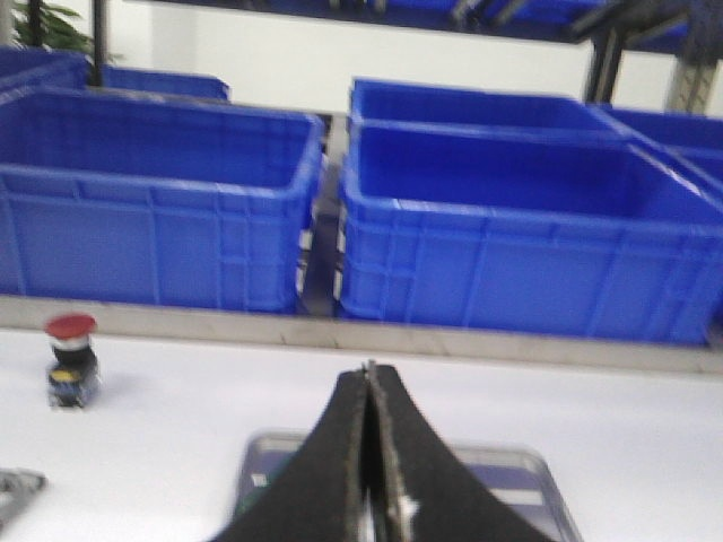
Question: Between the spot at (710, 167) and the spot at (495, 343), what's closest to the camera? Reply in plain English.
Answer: Of the spot at (710, 167) and the spot at (495, 343), the camera is closer to the spot at (495, 343).

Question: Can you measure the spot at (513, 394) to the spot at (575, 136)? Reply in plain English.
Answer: The distance from the spot at (513, 394) to the spot at (575, 136) is 47.9 centimeters.

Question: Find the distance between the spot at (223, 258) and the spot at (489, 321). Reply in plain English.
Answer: The actual distance between the spot at (223, 258) and the spot at (489, 321) is close to 29.6 centimeters.

